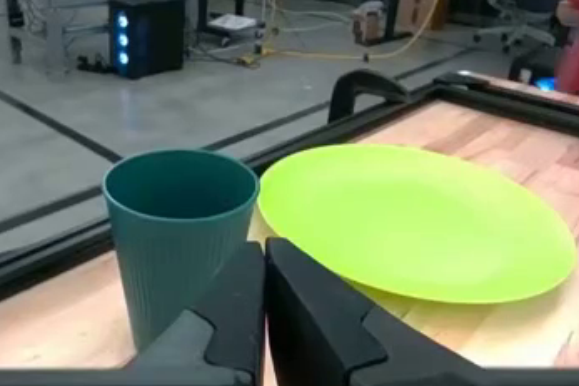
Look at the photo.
Should a rope on the cup be pulled rightwards to centre it in the frame?
Answer: yes
Relative to the plate @ [412, 221], is steering to the left a move toward or away from it?
Answer: away from
To slide the plate @ [412, 221] toward the centre of the photo, which side of it should you push on, left or right?
Answer: right
If the camera pans left, will the cup drift toward the middle of the frame?
Answer: yes
